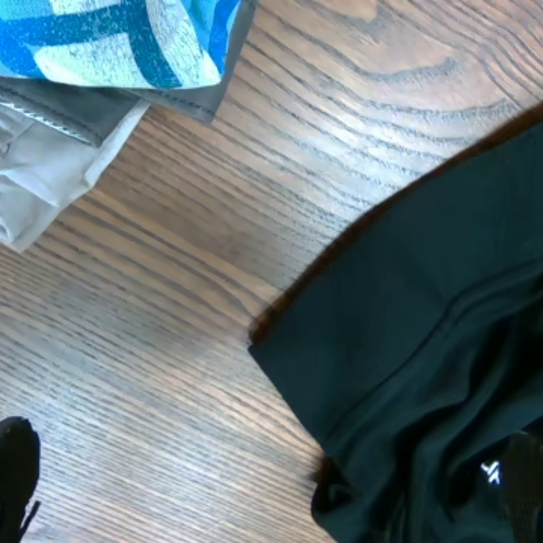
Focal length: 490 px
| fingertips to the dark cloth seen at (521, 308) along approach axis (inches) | 4.6 |
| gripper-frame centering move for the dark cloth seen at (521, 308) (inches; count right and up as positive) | (+4.4, -1.5) |
